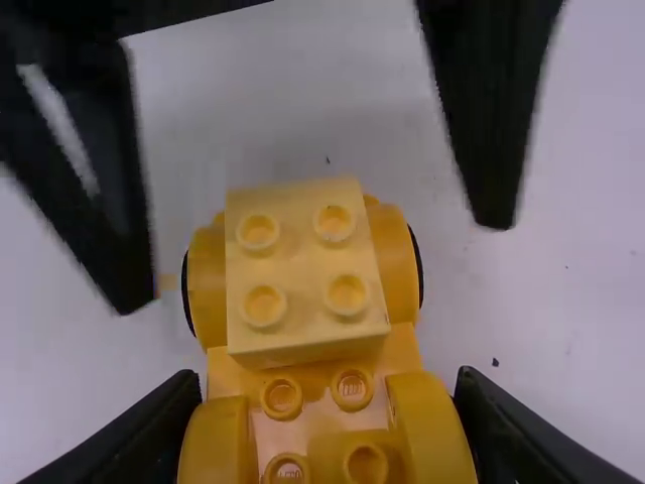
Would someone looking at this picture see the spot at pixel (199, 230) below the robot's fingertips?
No.
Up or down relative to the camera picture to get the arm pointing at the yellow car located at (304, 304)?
Nudge it up.
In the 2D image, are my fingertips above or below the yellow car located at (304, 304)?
The fingertips appear below the yellow car located at (304, 304) in the 2D image.
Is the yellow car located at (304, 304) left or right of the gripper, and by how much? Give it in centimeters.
It's 0.4 cm to the left.
